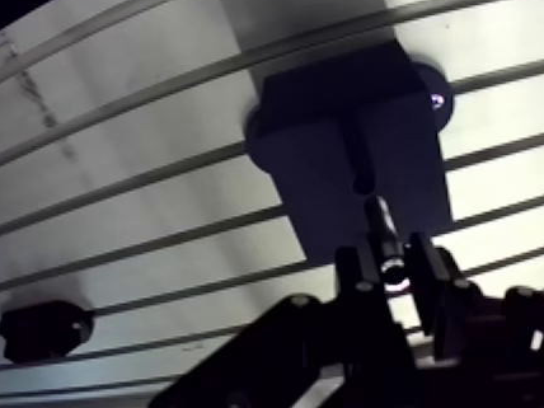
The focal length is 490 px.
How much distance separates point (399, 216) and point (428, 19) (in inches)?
4.18

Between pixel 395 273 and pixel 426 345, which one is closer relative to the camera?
pixel 395 273

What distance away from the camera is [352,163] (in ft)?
0.68

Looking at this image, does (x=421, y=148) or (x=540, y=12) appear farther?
(x=540, y=12)

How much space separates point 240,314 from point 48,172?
0.583ft

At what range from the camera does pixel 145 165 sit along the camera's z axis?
0.29m

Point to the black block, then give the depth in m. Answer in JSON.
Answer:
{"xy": [315, 151], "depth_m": 0.203}

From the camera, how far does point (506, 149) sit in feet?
0.92

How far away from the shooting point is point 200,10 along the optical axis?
236 millimetres

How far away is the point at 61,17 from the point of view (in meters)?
0.24

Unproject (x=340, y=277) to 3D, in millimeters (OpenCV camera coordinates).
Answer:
(22, 23, 153)

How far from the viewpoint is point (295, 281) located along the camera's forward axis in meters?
0.35

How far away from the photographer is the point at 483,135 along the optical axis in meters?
0.27

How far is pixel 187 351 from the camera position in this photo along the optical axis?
15.77 inches

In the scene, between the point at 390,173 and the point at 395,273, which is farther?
the point at 390,173

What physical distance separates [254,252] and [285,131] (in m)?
0.15

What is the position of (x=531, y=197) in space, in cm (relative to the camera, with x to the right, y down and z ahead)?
(17.6, -0.4, 29.8)

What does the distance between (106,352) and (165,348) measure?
64 mm
